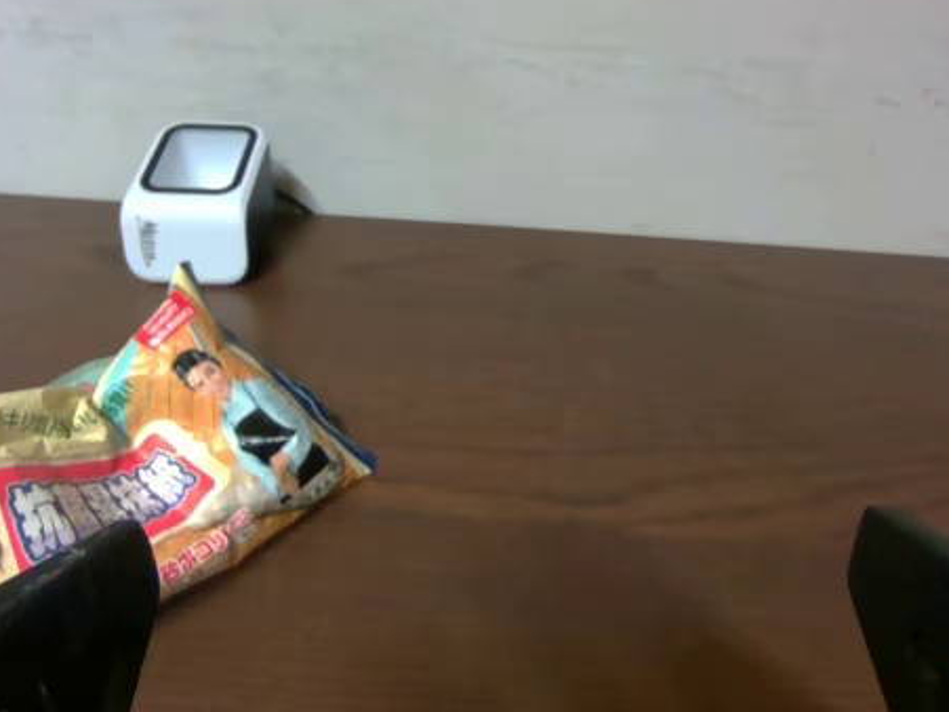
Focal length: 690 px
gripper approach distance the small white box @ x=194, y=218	379 mm
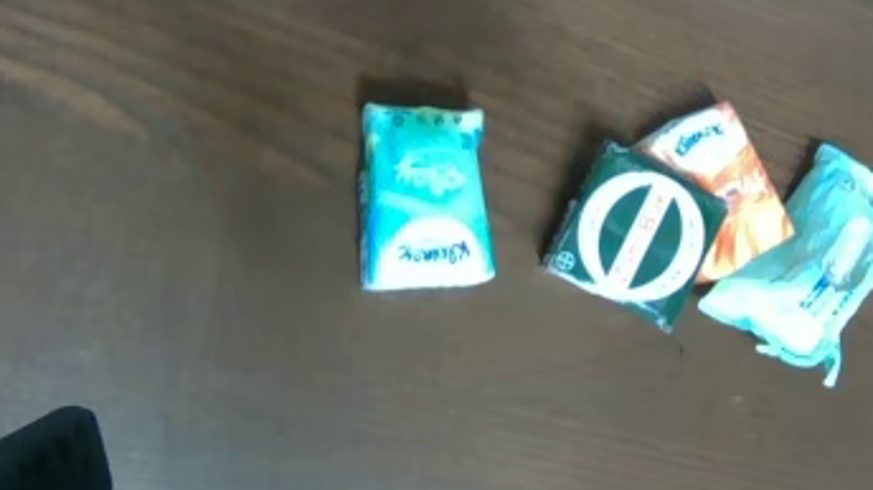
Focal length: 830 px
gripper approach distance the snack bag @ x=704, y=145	283 mm
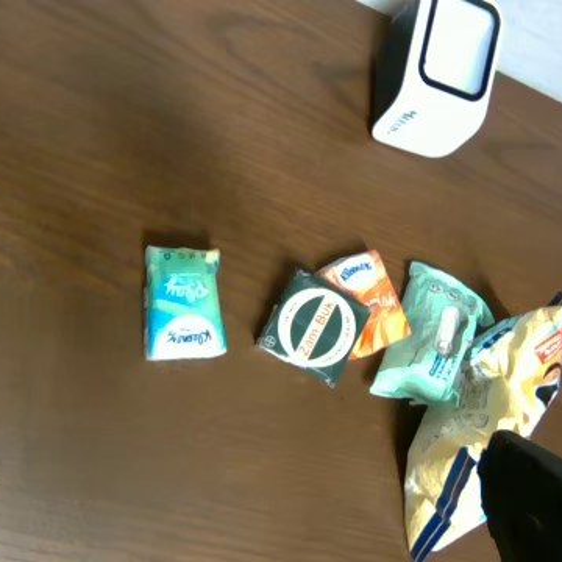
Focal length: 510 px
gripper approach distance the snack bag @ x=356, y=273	281 mm
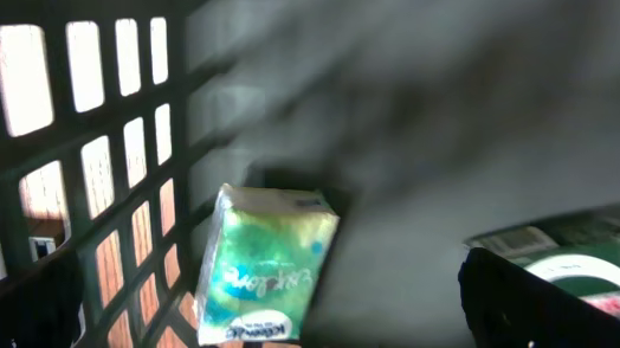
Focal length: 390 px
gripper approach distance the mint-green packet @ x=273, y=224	57 mm
